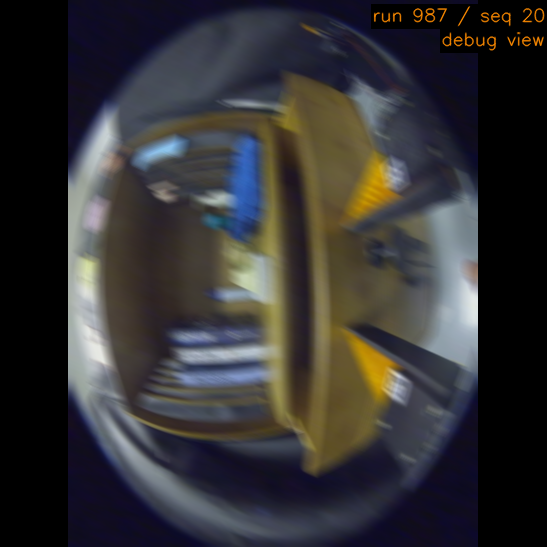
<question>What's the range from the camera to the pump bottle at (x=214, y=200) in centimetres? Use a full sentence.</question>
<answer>Along the camera's viewing axis, the pump bottle at (x=214, y=200) is 49.1 centimeters out.</answer>
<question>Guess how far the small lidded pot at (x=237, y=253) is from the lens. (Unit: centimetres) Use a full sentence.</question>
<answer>Looking through the camera, the small lidded pot at (x=237, y=253) is about 47.2 centimeters away.</answer>
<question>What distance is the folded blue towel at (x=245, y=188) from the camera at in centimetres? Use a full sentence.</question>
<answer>In camera coordinates, the folded blue towel at (x=245, y=188) has a depth of 28.5 centimeters.</answer>
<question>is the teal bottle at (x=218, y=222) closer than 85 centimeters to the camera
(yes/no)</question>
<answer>Yes.</answer>
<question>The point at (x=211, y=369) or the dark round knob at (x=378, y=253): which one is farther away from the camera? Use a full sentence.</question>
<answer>Of the point at (x=211, y=369) and the dark round knob at (x=378, y=253), the one farther from the camera is the point at (x=211, y=369).</answer>
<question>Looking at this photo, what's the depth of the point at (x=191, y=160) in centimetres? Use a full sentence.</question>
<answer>The distance between the lens and the point at (x=191, y=160) is 35.0 centimeters.</answer>
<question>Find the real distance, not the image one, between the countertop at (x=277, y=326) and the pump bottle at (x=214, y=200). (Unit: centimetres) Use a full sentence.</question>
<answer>Going straight from the countertop at (x=277, y=326) to the pump bottle at (x=214, y=200) covers 42.5 centimeters.</answer>
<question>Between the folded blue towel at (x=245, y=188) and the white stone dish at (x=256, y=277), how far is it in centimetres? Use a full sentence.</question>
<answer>A straight line from the white stone dish at (x=256, y=277) to the folded blue towel at (x=245, y=188) would be 14.8 centimeters long.</answer>
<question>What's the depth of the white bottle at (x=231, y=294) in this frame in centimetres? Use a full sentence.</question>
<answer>The camera is separated from the white bottle at (x=231, y=294) by 47.7 centimeters.</answer>
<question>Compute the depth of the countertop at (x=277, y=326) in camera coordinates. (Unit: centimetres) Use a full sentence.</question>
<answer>The countertop at (x=277, y=326) is at a depth of 24.8 centimeters.</answer>
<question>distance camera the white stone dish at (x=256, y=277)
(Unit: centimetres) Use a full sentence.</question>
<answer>In camera coordinates, the white stone dish at (x=256, y=277) has a depth of 27.1 centimeters.</answer>
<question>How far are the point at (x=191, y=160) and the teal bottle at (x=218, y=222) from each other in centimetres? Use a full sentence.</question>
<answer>The segment joining the point at (x=191, y=160) and the teal bottle at (x=218, y=222) has a length of 19.7 centimeters.</answer>
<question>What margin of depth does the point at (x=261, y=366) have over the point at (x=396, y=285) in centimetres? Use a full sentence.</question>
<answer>The difference in camera distance, the point at (x=261, y=366) minus the point at (x=396, y=285), is 25.7 centimeters.</answer>
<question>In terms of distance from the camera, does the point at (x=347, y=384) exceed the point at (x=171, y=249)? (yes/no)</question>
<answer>No.</answer>
